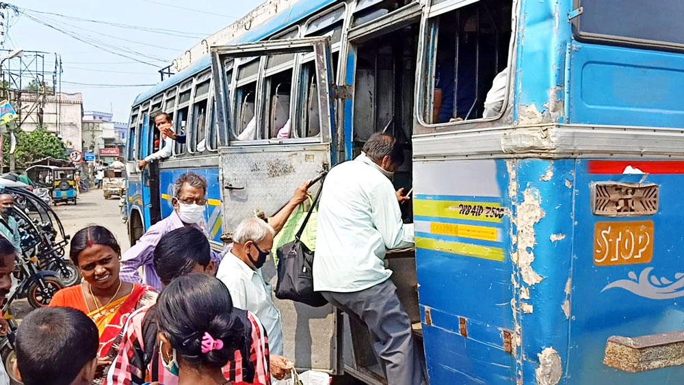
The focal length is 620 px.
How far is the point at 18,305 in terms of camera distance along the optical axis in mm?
8727

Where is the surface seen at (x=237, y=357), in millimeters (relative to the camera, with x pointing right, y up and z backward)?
(-352, -559, -2100)

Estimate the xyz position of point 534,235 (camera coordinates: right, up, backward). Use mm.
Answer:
(843, -189, -2725)

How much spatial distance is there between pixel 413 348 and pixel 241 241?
130cm

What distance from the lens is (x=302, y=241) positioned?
457 cm

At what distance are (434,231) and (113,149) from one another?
63.1m

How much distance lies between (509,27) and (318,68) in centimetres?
135

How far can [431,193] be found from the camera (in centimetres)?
331

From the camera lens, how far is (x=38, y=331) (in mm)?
1950

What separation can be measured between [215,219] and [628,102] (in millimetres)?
4669

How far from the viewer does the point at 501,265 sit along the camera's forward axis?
113 inches

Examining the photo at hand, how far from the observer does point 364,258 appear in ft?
12.3

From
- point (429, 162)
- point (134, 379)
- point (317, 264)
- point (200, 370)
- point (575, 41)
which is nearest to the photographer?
point (200, 370)

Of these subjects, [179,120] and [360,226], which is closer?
[360,226]

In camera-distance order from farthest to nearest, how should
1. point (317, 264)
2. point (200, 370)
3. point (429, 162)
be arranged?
1. point (317, 264)
2. point (429, 162)
3. point (200, 370)

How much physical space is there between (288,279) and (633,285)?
218 cm

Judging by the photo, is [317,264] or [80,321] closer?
[80,321]

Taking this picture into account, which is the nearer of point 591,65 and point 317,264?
point 591,65

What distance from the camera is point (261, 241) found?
3.23m

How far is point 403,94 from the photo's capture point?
195 inches

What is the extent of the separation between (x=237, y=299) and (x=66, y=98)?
66.8 m

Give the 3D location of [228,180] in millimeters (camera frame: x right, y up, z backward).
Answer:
(-877, 95, -4820)

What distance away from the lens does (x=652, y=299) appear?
2.93 meters
